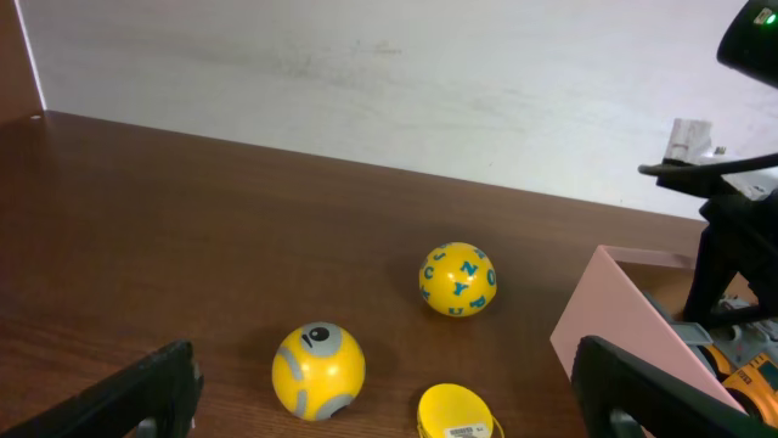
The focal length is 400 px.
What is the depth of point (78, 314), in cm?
29.4
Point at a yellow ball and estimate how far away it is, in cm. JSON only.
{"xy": [320, 358], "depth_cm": 22.8}
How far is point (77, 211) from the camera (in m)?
0.404
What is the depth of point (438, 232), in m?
0.475
